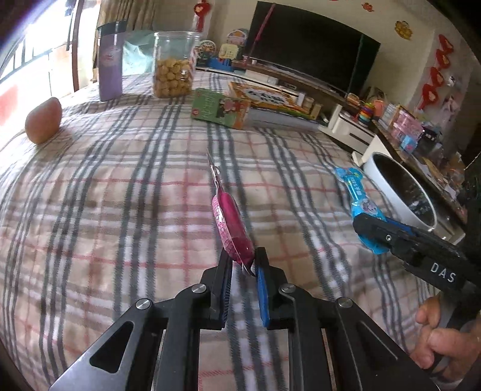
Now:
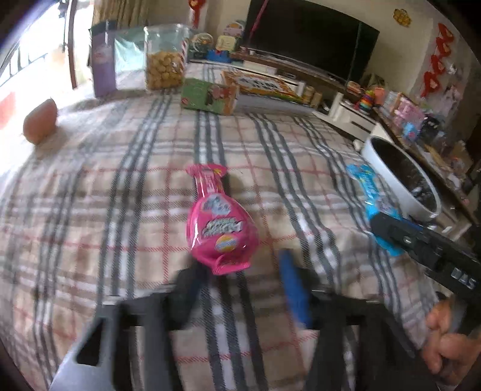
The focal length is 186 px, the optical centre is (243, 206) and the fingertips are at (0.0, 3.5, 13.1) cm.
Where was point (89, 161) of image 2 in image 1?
[98, 169]
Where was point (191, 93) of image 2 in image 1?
[203, 105]
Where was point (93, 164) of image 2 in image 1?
[103, 172]
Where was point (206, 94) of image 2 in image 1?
[217, 107]
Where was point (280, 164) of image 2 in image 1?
[291, 182]
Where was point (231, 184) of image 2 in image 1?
[247, 201]
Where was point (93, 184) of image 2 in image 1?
[104, 194]
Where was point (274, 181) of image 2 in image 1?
[287, 199]
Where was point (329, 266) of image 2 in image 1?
[341, 280]
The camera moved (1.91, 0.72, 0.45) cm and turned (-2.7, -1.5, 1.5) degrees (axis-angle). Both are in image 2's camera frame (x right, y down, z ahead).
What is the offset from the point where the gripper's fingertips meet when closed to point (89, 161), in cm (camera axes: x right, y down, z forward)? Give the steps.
In image 1: (98, 169)
Lens distortion: too large to triangulate
Depth by eye ≈ 14.6 cm
Right of the camera ≈ -16.9 cm
Down from the camera ≈ -4.9 cm
From the fingertips = (right, down, depth) − fingertips = (-16.9, -4.9, 14.6) − (0.0, 3.5, 13.1) = (-16.9, -8.4, 1.5) cm
Would closing now pinch that exact spot? no
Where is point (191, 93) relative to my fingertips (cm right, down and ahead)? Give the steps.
In image 1: (203, 105)
Lens distortion: too large to triangulate
Depth by eye ≈ 23.1 cm
Right of the camera ≈ -7.7 cm
Down from the camera ≈ -16.7 cm
From the fingertips = (right, down, depth) − fingertips = (-7.7, -16.7, 23.1) − (0.0, 3.5, 13.1) = (-7.7, -20.2, 10.0) cm
Would closing now pinch that exact spot? no
